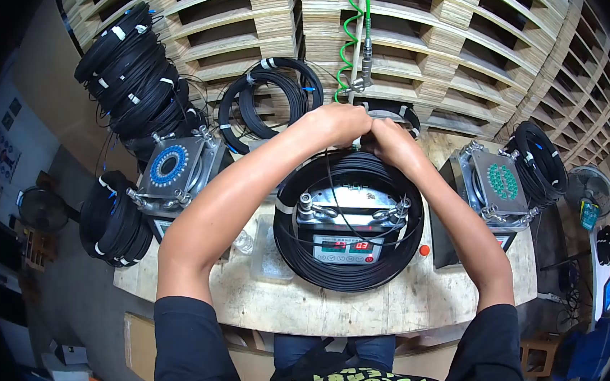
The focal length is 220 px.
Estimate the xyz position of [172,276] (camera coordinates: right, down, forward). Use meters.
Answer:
(-0.145, 0.091, 0.194)

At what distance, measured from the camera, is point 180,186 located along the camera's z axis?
44.2 cm

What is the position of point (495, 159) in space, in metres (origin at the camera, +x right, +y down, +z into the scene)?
(0.508, -0.092, 0.421)

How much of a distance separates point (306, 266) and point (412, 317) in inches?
14.52

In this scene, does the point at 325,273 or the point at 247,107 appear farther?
the point at 247,107

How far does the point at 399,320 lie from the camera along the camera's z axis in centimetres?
50.5

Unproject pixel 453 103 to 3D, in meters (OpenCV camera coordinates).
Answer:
(0.673, -0.413, 0.785)

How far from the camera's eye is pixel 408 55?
2.379 ft

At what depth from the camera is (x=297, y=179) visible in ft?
1.321

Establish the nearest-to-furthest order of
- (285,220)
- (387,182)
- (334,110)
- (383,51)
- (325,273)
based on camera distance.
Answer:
(334,110), (387,182), (285,220), (325,273), (383,51)

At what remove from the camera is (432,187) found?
28.5 centimetres

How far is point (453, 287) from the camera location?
527mm

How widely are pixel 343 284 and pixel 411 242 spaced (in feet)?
0.594

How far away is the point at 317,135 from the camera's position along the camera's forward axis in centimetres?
27.3

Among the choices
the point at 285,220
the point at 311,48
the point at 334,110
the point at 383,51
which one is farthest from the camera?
the point at 383,51

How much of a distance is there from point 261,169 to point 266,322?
489 millimetres

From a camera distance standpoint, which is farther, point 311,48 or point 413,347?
point 413,347

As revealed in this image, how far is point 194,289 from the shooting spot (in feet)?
0.641

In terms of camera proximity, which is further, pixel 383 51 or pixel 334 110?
pixel 383 51

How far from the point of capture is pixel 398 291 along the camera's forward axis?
0.547 metres

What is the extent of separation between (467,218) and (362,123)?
22.2 centimetres

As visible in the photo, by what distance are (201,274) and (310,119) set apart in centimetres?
23.5

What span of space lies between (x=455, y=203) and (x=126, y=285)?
3.347ft
